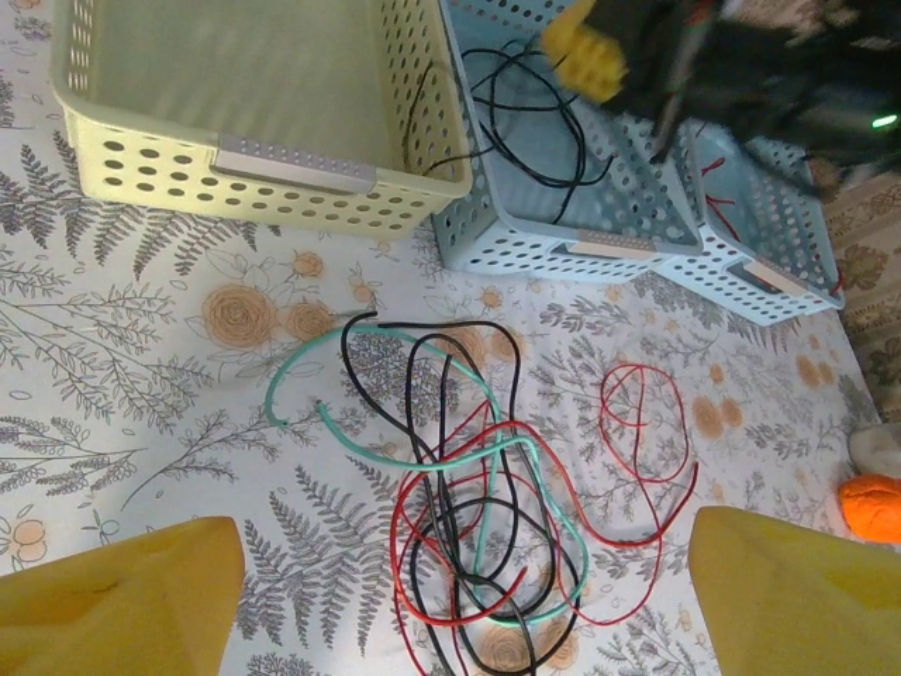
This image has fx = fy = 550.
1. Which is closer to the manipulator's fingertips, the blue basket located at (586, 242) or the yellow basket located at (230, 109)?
the blue basket
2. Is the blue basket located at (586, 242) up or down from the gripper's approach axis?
down
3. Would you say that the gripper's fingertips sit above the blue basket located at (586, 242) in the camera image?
no
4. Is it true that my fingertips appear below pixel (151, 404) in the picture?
yes
